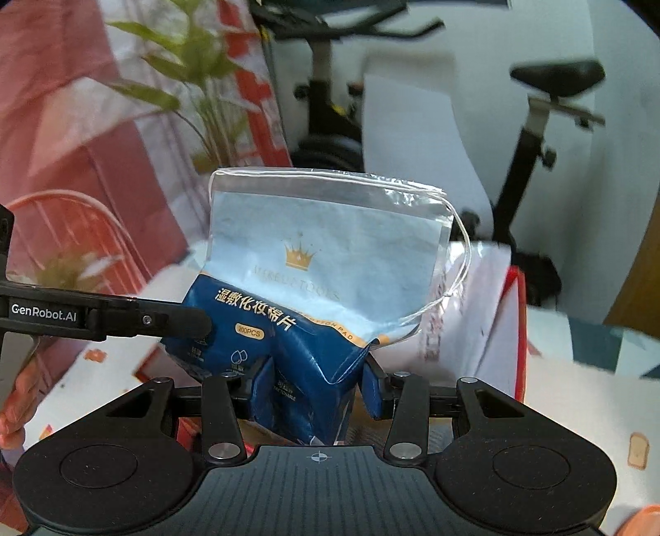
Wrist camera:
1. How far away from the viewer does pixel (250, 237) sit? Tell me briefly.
The distance between the lens and pixel (250, 237) is 0.195m.
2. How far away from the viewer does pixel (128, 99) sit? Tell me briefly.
The distance between the lens and pixel (128, 99) is 0.414m.
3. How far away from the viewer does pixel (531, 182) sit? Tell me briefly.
The distance between the lens and pixel (531, 182) is 0.812m.
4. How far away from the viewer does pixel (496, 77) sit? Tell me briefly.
The distance between the lens and pixel (496, 77) is 0.653m.
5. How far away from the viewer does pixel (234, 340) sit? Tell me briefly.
The distance between the lens and pixel (234, 340) is 0.159m.
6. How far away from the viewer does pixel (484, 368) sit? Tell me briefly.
The distance between the lens and pixel (484, 368) is 0.245m.
